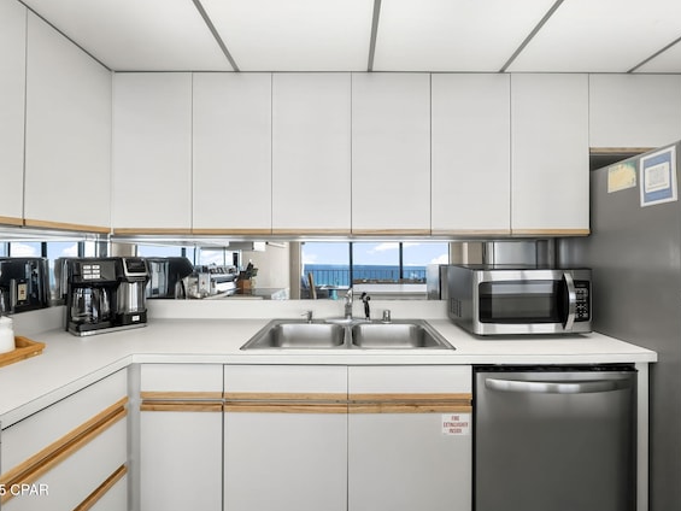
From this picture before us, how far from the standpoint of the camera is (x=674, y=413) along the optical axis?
1522mm

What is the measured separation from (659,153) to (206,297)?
2338 mm

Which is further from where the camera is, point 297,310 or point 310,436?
point 297,310

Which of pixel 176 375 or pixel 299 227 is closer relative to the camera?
pixel 176 375

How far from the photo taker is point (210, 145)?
2095 millimetres

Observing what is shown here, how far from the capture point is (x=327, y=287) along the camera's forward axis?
7.79 feet

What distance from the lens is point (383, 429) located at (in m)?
1.62

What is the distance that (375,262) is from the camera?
7.73 ft

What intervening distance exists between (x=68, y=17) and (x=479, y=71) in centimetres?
192

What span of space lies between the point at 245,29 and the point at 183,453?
183 cm

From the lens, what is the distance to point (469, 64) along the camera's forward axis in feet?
6.59

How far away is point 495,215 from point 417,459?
1.25 meters

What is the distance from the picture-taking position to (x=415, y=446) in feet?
5.31

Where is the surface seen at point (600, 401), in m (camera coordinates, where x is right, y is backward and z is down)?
(1.09, -1.62, 0.61)

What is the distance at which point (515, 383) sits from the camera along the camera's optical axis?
5.28 ft

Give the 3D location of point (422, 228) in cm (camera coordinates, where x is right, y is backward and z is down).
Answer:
(43, -207, -14)

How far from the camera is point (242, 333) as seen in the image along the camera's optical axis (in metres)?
2.00

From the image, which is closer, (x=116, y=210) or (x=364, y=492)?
(x=364, y=492)

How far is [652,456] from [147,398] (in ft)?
6.96

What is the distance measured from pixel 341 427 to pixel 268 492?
0.40 metres

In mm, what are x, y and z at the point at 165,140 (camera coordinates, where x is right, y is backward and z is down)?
(-929, -2109, -613)
